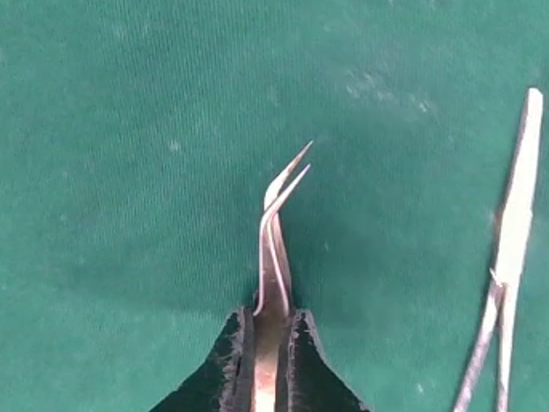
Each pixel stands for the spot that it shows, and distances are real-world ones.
Measured point to point, point <205, 165> and point <132, 345> are 6 centimeters apart.
The 3D distance between point <87, 318> and point <492, 61> comes to 11 centimeters.
Between point <223, 351> and point <495, 374>, the distance is 8 centimeters.
From the viewpoint of this photo, point <87, 318> is 16 centimeters away.
Looking at point <495, 374> and point <349, 148>, the one further back is point <495, 374>.
